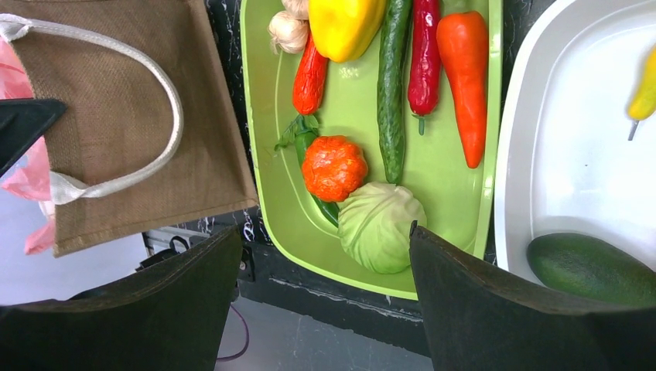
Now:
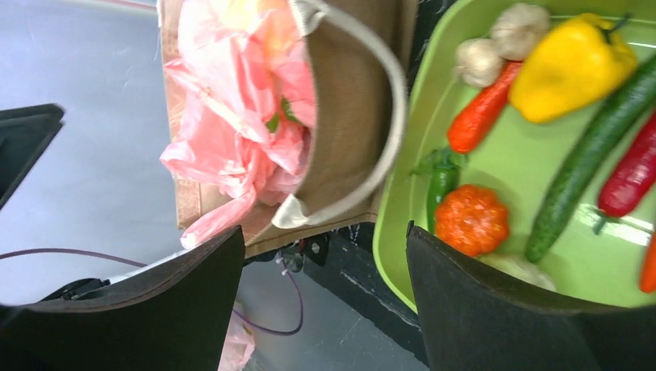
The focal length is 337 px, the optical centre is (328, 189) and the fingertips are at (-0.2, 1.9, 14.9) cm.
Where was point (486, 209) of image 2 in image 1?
[337, 150]
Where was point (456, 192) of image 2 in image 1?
[311, 146]
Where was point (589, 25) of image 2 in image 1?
out of view
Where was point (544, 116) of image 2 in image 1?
[342, 50]
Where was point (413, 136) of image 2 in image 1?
[264, 115]
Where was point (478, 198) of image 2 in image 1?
[328, 143]
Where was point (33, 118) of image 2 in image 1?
out of view
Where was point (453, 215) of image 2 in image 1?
[312, 165]
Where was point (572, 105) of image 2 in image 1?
[353, 32]
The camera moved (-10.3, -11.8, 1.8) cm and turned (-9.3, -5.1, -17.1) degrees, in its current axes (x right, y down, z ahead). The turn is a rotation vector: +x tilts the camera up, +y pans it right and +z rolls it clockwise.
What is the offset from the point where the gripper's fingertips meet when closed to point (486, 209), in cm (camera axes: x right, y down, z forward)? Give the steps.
Match in image 1: (337, 150)
Lens distortion: small
With the camera's turn undone = (337, 150) rotated by (9.3, 5.1, 17.1) degrees = (387, 102)
Disparity in y = 102 - 209 = -107 px
Pixels from centre = 102 - 189 = -87 px
Depth = (focal length * move down - pixels from centre * move ahead) / disparity = (337 * (-11.8) - (-87) * 1.8) / (-107) = (-3976.6 - (-156.6)) / (-107) = -3820 / (-107) = 35.7 cm
Right of the camera ~ 16.9 cm
Down from the camera ~ 2.2 cm
Offset = (right, down, depth) - fingertips = (16.9, 2.2, 35.7) - (-0.2, 1.9, 14.9) = (17.1, 0.3, 20.8) cm
Is that point where the fingertips would close? no
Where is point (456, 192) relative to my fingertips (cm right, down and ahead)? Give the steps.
Match in image 1: (311, 146)
Lens distortion: small
With the camera's turn undone = (311, 146) rotated by (9.3, 5.1, 17.1) degrees = (363, 91)
Disparity in y = 91 - 192 = -101 px
Pixels from centre = 91 - 189 = -98 px
Depth = (focal length * move down - pixels from centre * move ahead) / disparity = (337 * (-11.8) - (-98) * 1.8) / (-101) = (-3976.6 - (-176.4)) / (-101) = -3800.2 / (-101) = 37.6 cm
Right of the camera = (x - centre x) * depth / focal length = (456 - 328) * 37.6 / 337 = 14.3 cm
Down from the camera = (y - centre y) * depth / focal length = (192 - 189) * 37.6 / 337 = 0.3 cm
Offset = (right, down, depth) - fingertips = (14.3, 0.3, 37.6) - (-0.2, 1.9, 14.9) = (14.5, -1.6, 22.7) cm
Is that point where the fingertips would close? no
